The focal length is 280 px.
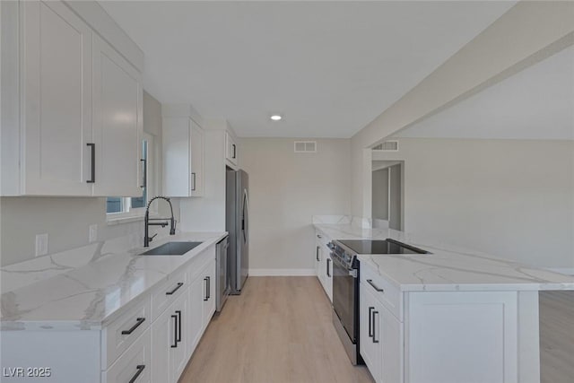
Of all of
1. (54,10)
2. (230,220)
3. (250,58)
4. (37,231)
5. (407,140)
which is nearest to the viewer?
(54,10)

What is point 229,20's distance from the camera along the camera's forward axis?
1.65 metres

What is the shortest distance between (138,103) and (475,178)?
5.40m

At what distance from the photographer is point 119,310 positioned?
3.80 ft

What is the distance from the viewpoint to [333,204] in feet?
16.5

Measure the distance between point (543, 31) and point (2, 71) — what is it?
236 centimetres

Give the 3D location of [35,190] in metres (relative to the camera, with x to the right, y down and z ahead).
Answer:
(-1.04, 0.00, 1.16)

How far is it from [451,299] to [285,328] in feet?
6.39

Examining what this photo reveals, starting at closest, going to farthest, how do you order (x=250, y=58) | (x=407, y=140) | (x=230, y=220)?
(x=250, y=58) → (x=230, y=220) → (x=407, y=140)

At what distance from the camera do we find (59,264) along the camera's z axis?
1.58m

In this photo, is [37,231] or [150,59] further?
[150,59]

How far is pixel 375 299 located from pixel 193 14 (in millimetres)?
2139

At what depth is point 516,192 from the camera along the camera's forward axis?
16.6 feet

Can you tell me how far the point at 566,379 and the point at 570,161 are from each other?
15.4ft

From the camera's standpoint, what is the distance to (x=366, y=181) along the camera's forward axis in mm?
4355

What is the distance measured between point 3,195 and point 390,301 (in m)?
1.99

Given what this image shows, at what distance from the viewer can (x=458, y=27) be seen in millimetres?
1710

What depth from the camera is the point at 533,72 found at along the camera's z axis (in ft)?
7.96

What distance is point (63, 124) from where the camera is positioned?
50.4 inches

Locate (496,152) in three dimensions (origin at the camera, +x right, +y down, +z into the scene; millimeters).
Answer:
(3781, -696, 5066)

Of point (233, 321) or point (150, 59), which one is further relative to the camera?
point (233, 321)

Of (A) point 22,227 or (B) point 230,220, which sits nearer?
(A) point 22,227

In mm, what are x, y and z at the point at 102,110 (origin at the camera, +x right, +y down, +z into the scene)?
(-1029, -451, 1567)
